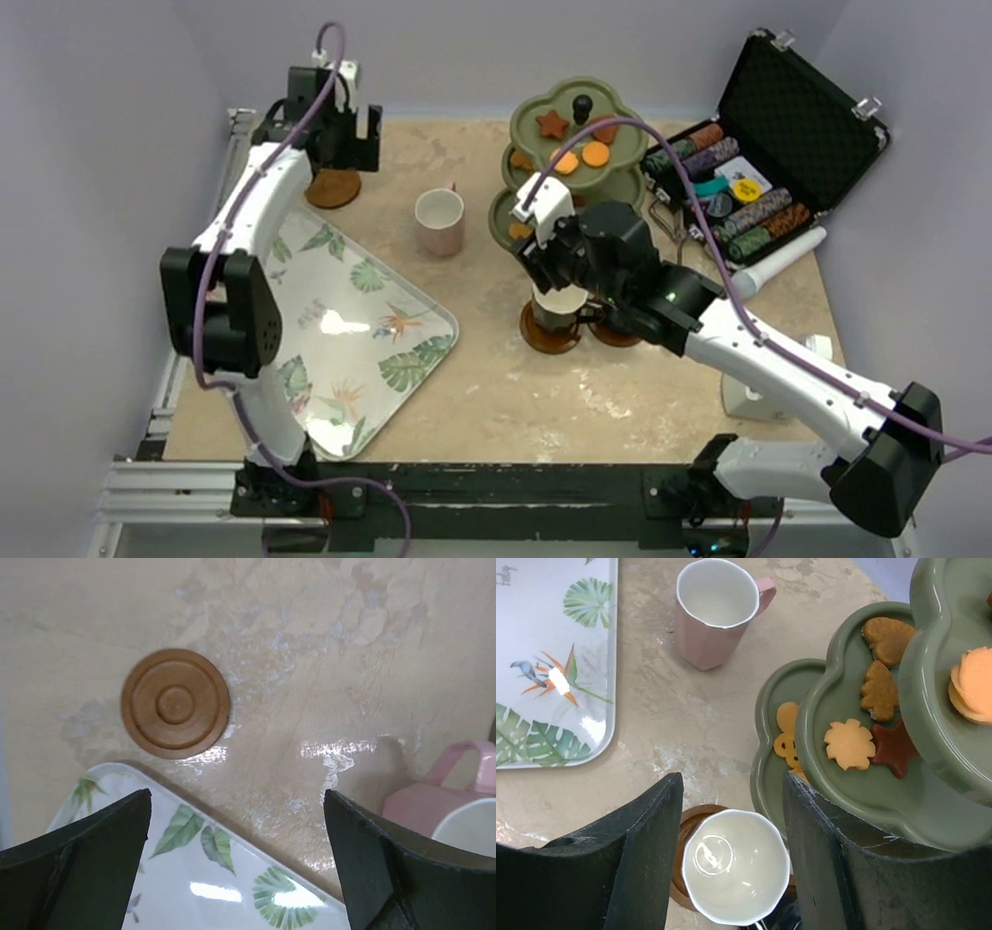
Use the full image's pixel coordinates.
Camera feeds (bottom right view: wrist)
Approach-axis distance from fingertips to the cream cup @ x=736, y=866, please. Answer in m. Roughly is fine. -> 0.04m
